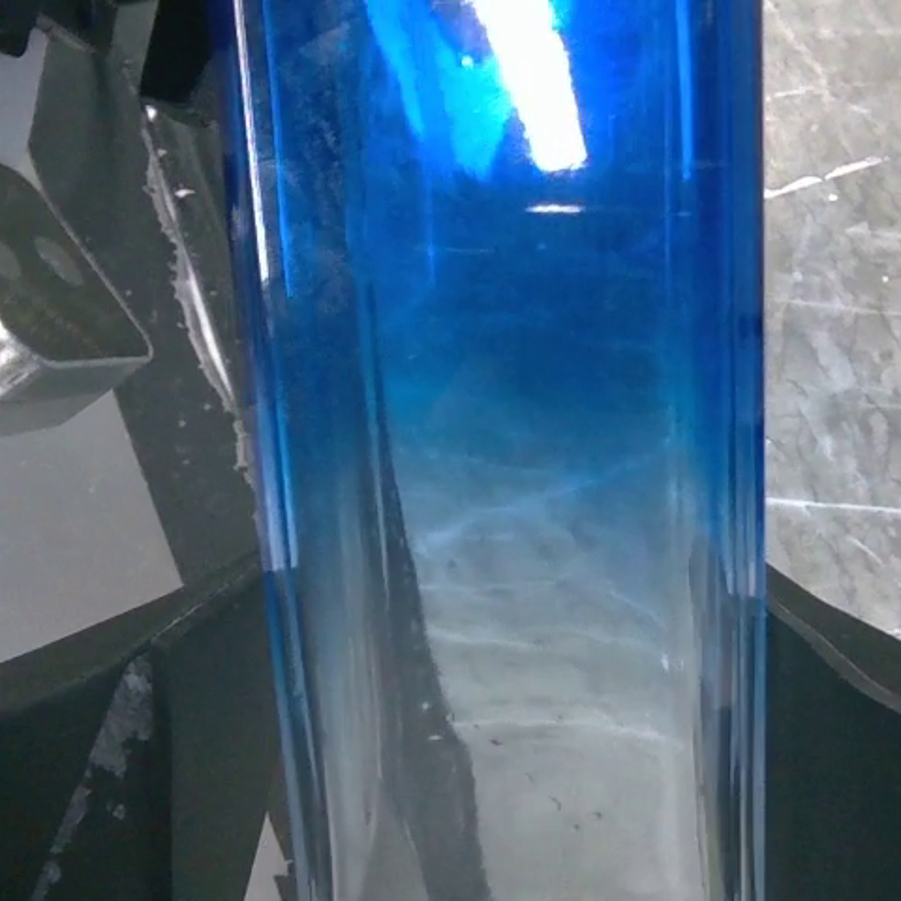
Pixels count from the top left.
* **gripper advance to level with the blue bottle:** 0.7 centimeters.
